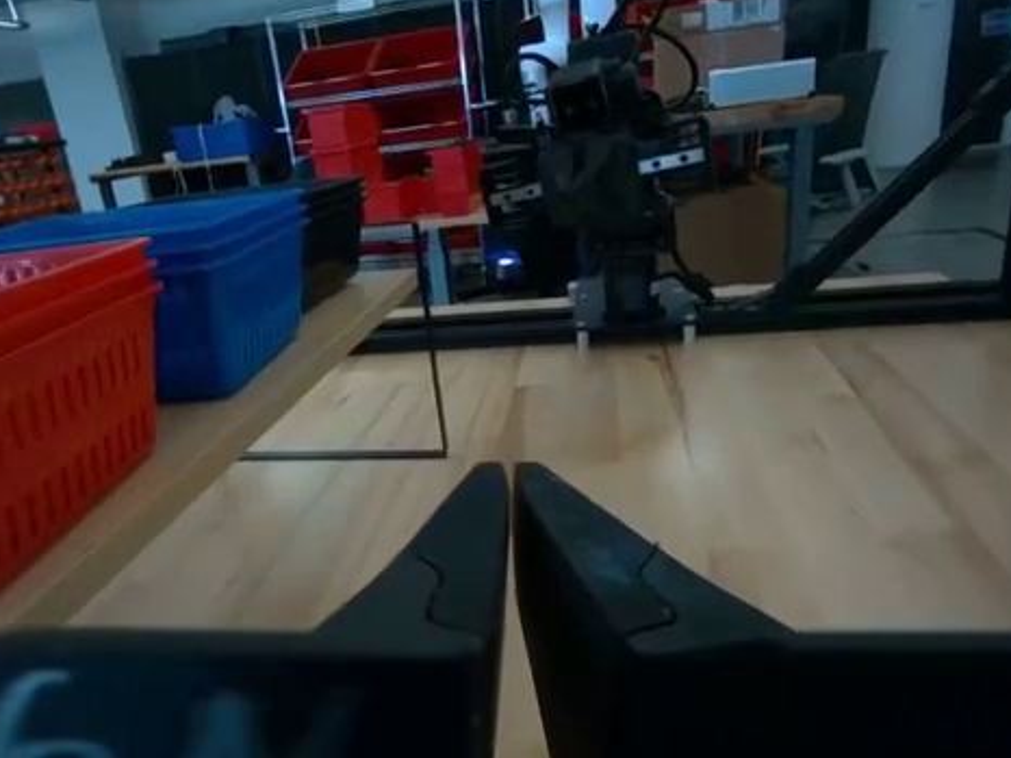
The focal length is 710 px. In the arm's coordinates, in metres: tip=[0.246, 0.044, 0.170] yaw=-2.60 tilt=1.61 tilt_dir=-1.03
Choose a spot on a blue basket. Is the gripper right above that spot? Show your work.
Blue basket: pixel (226, 239)
Going straight down, the gripper lands: below the image
Gap right in the image ≈ -0.100 m
Gap up in the image ≈ 0.183 m
Image right, in the arm's axes = (cos(yaw), sin(yaw)) = (cos(-2.60), sin(-2.60)) = (-0.857, -0.516)
Image up, in the arm's axes = (-sin(yaw), cos(yaw)) = (0.516, -0.857)
Move = gap right × image right + gap up × image up = -0.100 × (-0.857, -0.516) + 0.183 × (0.516, -0.857) = (0.180, -0.105) m
Target = tip + move = (0.246, 0.044) + (0.180, -0.105) = (0.426, -0.061) m
Distance to move = √(0.180² + (-0.105)²) = 0.208 m
Lined up (within 0.02 m)? 0.208 ≥ 0.02, so no
